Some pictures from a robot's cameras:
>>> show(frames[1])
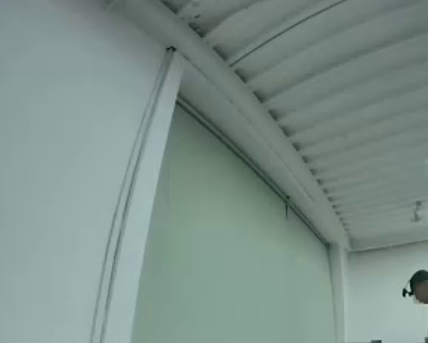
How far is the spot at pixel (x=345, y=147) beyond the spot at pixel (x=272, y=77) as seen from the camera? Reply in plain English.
I'd say 0.51 m.

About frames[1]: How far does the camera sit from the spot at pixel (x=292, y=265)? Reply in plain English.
About 2.28 m from the camera.

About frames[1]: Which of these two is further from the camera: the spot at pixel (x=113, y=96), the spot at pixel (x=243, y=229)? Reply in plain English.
The spot at pixel (x=243, y=229), by depth.

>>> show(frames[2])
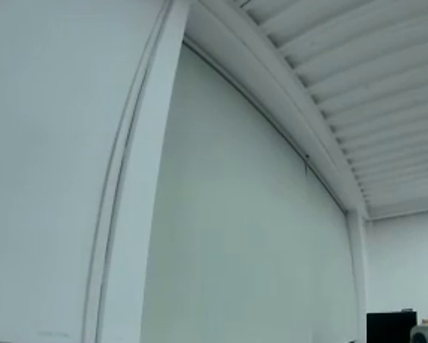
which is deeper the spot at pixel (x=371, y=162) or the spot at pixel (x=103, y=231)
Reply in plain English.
The spot at pixel (x=371, y=162) is farther.

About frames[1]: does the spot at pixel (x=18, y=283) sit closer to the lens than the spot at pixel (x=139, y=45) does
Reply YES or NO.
YES

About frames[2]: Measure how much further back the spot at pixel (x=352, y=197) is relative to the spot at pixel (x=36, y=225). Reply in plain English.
Depth difference is 3.00 m.

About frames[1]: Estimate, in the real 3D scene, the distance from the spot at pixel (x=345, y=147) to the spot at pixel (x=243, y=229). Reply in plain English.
1.61 m or so.

